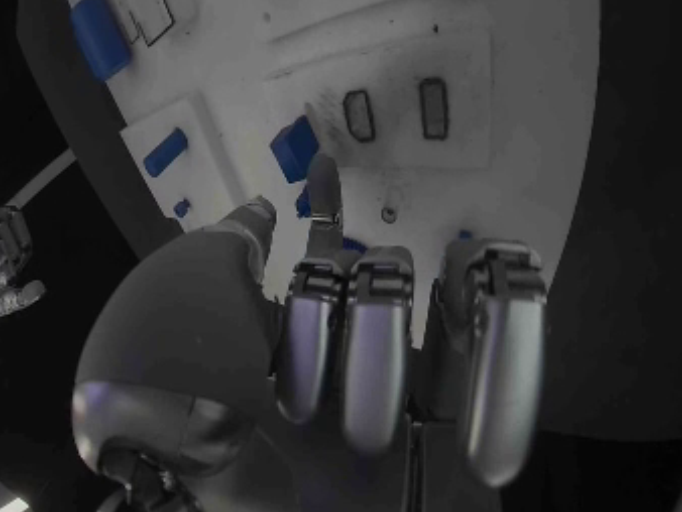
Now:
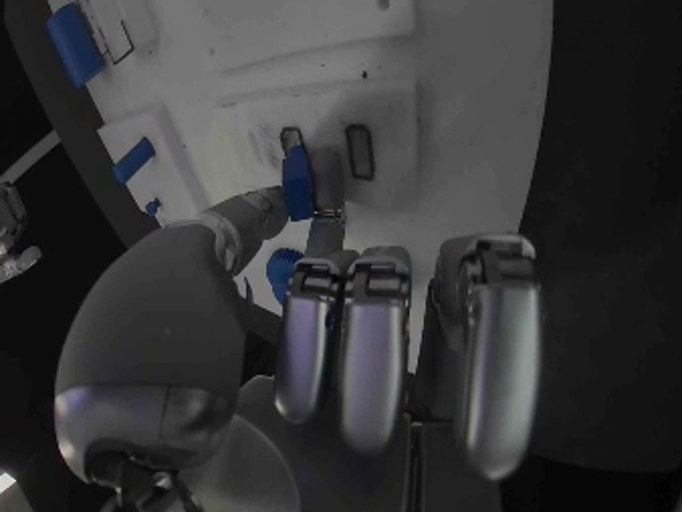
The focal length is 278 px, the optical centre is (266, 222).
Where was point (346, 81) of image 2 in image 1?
[417, 36]
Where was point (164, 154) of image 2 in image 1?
[199, 143]
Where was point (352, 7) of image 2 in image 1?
out of view
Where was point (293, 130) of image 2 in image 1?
[359, 93]
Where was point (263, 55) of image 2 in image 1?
[328, 13]
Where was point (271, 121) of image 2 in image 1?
[333, 87]
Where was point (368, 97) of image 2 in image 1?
[441, 50]
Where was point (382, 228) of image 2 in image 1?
[447, 198]
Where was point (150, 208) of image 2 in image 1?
[179, 210]
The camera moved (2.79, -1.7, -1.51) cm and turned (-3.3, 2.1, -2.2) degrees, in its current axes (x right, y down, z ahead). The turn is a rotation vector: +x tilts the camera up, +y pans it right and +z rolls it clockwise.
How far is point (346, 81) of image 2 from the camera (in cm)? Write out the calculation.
Same point in image 1: (417, 36)
Lens distortion: too large to triangulate
Estimated depth ≈ 11.1 cm
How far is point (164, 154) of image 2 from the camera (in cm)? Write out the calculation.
Same point in image 1: (199, 143)
Lens distortion: too large to triangulate
Estimated depth ≈ 22.3 cm
